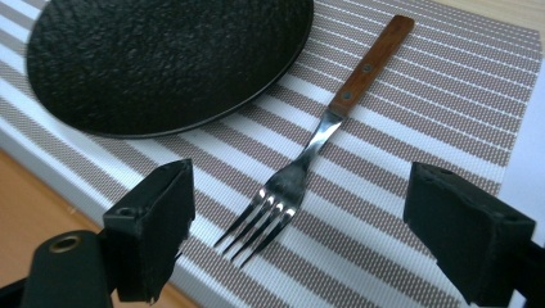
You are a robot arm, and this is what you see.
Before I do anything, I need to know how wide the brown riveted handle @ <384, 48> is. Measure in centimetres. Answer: 1.5
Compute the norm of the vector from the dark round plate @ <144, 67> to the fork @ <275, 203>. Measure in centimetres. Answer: 14.2
